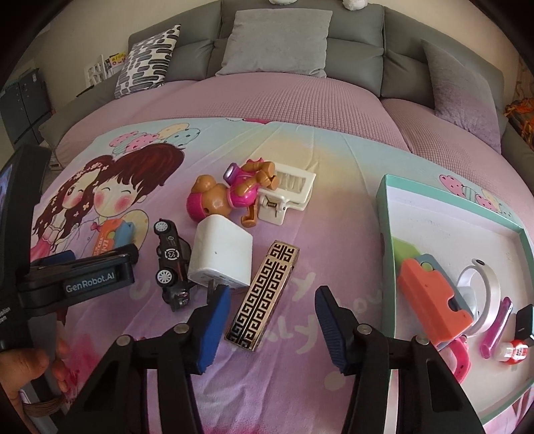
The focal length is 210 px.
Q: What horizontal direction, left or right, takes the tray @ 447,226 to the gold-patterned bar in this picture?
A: left
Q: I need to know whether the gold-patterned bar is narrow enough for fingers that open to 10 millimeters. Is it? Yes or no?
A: no
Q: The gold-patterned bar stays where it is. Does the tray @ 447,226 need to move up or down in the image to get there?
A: down
